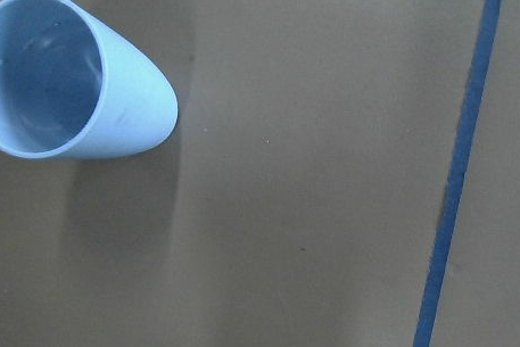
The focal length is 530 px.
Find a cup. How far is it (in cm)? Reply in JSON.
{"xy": [58, 87], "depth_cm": 31.0}
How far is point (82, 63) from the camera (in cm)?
31.5
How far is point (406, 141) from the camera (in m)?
0.329
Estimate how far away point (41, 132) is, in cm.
29.4
